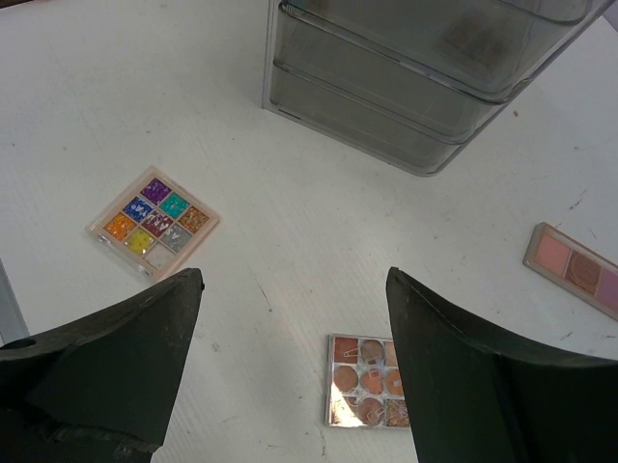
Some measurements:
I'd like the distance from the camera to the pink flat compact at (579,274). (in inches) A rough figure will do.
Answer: Approximately 13 in
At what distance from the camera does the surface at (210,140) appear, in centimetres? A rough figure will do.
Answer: Approximately 33 cm
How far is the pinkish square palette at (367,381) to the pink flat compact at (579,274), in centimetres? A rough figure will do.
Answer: Approximately 22 cm
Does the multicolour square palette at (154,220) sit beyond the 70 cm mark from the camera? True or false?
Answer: False
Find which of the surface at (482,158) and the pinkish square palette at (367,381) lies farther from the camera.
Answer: The surface at (482,158)
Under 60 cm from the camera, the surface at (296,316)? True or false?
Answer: True
